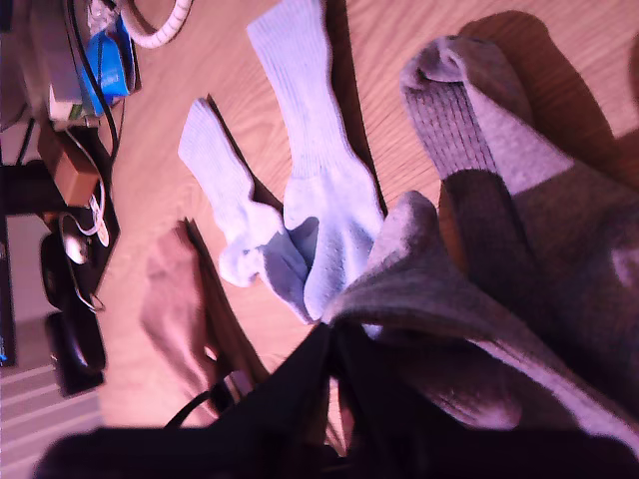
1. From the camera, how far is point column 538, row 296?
Approximately 17.8 cm.
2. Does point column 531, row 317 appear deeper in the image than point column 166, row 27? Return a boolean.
False
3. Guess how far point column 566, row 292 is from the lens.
Approximately 16.8 cm.
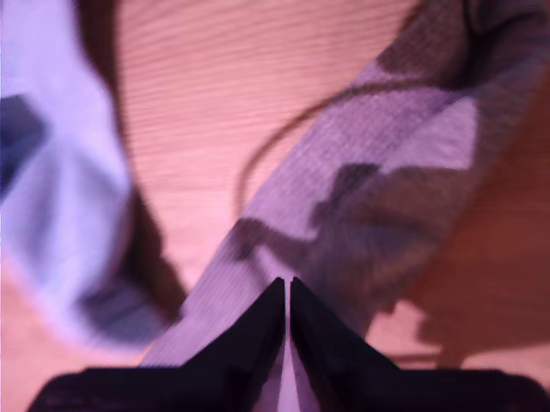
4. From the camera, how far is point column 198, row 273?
Approximately 18.6 cm.
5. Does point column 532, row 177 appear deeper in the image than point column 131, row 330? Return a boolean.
False
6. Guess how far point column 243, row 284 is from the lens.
Approximately 17.6 cm.
